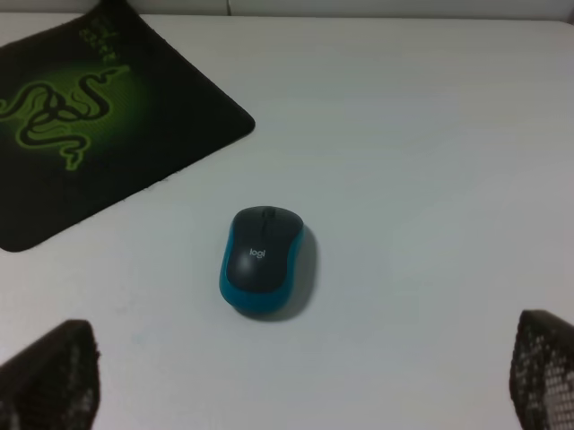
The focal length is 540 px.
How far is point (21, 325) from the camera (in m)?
0.398
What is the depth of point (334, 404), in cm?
36.3
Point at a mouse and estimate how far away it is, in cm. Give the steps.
Pixel: (265, 233)
Edges: (225, 252), (294, 266)
Size in pixels = √((294 - 225)² + (266 - 252)²) = 70 px
Actual size ≈ 5.2 cm
Depth = focal length × actual size / size in pixels = 540 × 5.2 / 70 = 40.1 cm
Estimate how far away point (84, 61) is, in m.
0.590
